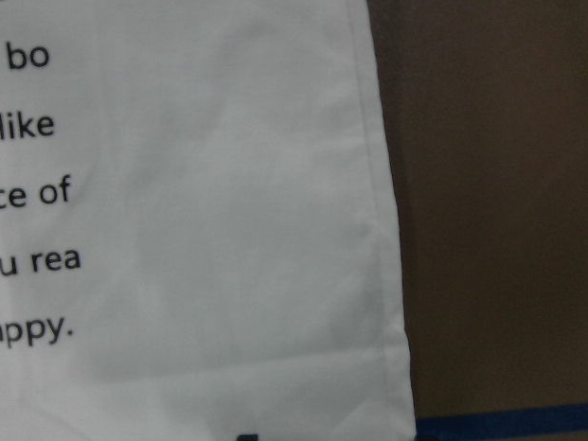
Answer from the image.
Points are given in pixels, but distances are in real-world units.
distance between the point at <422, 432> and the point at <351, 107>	12 cm
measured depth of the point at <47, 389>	15 cm
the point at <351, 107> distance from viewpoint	14 cm
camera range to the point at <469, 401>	15 cm
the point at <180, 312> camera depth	15 cm
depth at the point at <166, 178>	15 cm
